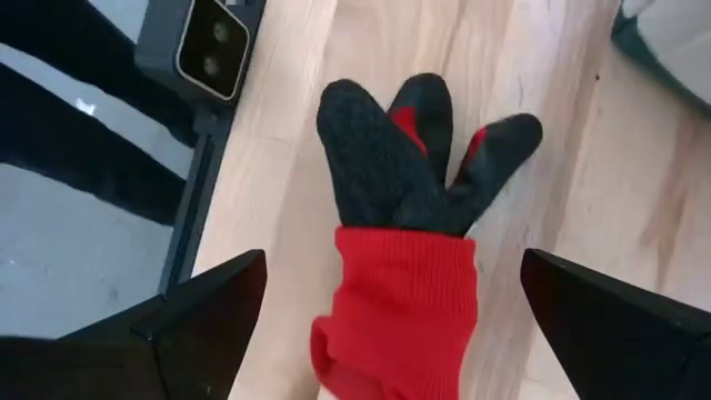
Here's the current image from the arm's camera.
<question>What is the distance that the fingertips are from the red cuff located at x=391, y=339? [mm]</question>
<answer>37</answer>
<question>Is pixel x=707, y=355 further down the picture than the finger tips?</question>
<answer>yes</answer>
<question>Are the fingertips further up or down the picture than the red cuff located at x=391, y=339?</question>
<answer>up</answer>
